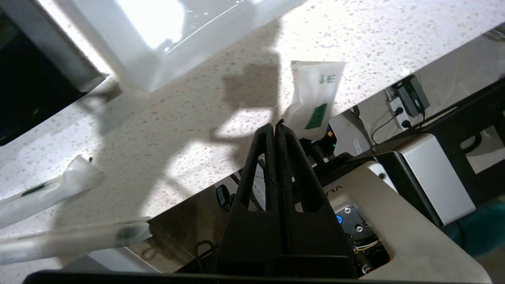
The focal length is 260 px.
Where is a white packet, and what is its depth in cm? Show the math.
Position in the image: (316, 75)
Opposite edges: (307, 138), (318, 62)
Size in pixels = √((318 - 307)² + (138 - 62)²) = 77 px
Real size ≈ 8.3 cm
Depth = focal length · real size / size in pixels = 260 · 8.3 / 77 = 28.0 cm
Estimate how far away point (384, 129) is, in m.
1.41
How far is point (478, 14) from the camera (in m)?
0.27
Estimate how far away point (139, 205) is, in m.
0.32
